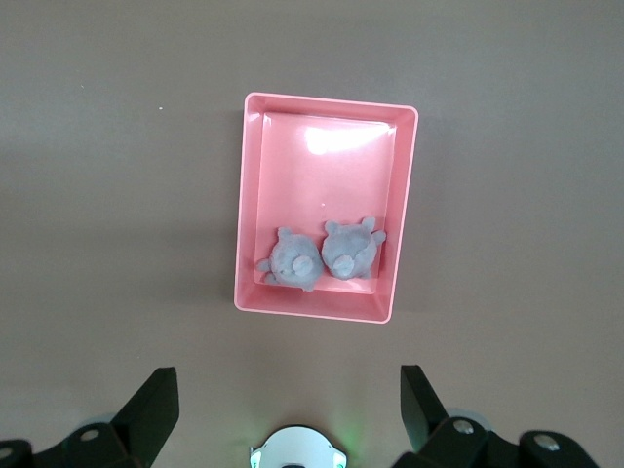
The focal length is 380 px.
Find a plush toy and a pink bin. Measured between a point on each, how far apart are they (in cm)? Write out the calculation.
Plush toy: pixel (349, 246), depth ≈ 58.9 cm
Pink bin: pixel (324, 160), depth ≈ 62.8 cm
Offset across the image ≈ 14.7 cm
Depth offset = 62.8 − 58.9 = 3.9 cm
Distance = √(offset across the image² + depth offset²) = √(14.7² + 3.9²) = 15.2 cm
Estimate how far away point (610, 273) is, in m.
0.648
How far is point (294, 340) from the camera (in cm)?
69.4
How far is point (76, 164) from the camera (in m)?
0.641
